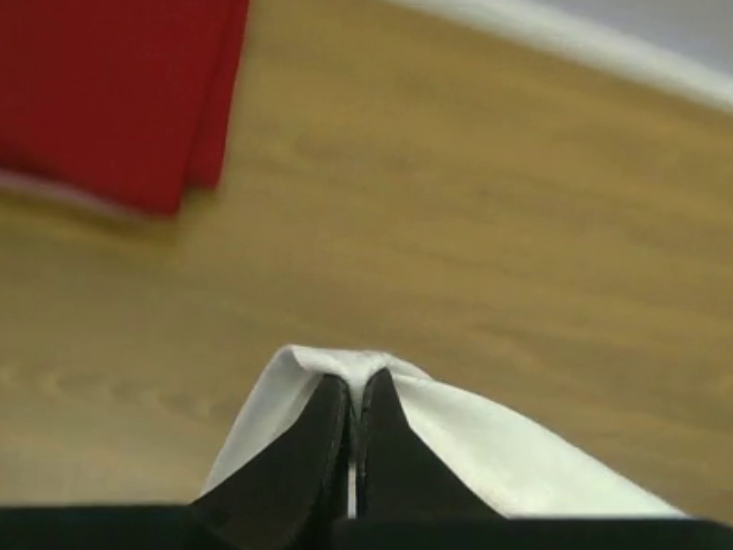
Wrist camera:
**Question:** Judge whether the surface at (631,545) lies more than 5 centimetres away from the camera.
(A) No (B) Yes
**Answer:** (A) No

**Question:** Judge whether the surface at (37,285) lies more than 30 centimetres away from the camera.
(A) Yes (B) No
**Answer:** (A) Yes

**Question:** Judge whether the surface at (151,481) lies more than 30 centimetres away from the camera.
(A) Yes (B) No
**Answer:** (A) Yes

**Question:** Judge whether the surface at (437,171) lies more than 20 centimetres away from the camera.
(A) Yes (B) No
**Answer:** (A) Yes

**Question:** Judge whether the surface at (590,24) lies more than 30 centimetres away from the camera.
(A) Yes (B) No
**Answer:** (A) Yes

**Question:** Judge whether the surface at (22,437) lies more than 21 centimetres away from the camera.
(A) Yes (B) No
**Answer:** (A) Yes

